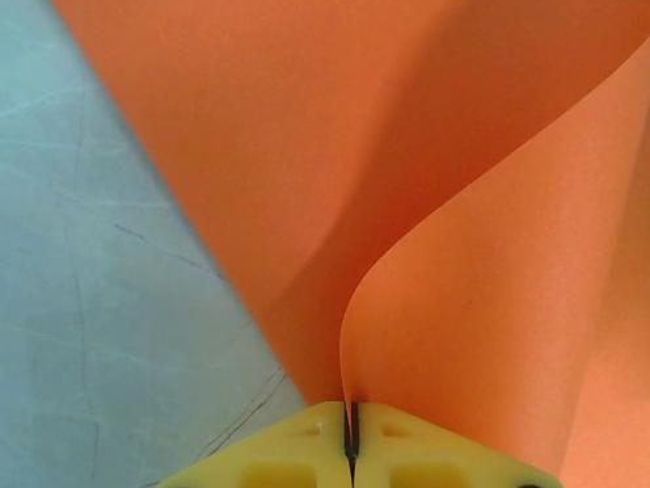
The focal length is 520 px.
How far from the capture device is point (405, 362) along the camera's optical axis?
0.299 ft

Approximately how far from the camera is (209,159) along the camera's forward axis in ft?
0.266

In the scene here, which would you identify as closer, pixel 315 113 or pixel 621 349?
pixel 315 113

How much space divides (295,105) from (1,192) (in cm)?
4.5

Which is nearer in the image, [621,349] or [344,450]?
[344,450]

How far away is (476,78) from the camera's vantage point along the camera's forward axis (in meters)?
0.090

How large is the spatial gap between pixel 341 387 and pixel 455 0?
7.0cm

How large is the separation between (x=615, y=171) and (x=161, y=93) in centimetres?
8.6

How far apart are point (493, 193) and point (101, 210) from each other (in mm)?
66

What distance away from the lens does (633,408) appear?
11.1 cm

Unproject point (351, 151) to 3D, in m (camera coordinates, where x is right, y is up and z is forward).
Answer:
(0.005, 0.016, 0.086)

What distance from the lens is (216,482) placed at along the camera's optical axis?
65 millimetres

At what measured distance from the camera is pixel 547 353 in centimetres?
9.9

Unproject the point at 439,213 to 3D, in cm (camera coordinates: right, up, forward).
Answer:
(2.1, 0.6, 9.1)

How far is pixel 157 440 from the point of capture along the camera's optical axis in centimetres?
8.7

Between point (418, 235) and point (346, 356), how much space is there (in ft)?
0.081

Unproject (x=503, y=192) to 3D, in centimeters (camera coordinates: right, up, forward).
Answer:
(3.3, 0.9, 9.3)

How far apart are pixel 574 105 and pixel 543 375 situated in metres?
0.053

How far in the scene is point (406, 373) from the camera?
92 millimetres

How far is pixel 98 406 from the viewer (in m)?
0.084
